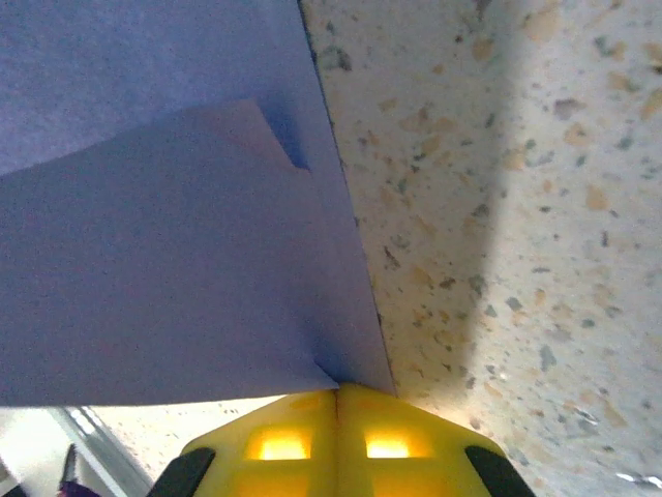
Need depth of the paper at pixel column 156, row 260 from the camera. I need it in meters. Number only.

0.099

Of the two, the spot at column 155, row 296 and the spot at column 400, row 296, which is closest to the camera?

spot at column 400, row 296

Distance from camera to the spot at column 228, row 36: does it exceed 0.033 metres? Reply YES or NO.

YES

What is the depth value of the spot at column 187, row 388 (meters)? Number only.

0.115

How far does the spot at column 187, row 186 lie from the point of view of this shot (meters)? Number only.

0.086

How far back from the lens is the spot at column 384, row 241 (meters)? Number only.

0.071

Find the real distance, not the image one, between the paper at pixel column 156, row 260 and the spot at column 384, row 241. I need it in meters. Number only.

0.060

